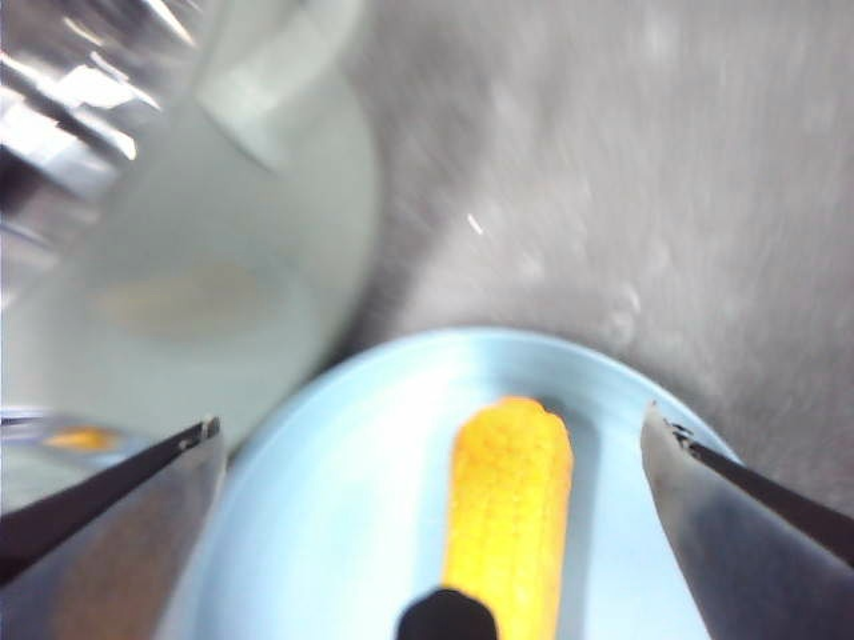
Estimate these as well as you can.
Which way and how far, horizontally and vertically, to line the fingers up with the plate located at column 324, row 540? Use cm. left 4.3, then down 9.0
how much sideways and how much vertical for the gripper to target the corn located at column 511, row 474
Use cm. right 2.3, then down 4.0
Find the depth of the plate located at column 324, row 540. Use cm. 23.0
Determine the axial distance between the fingertips and the corn located at column 511, row 474. Use cm. 4.0
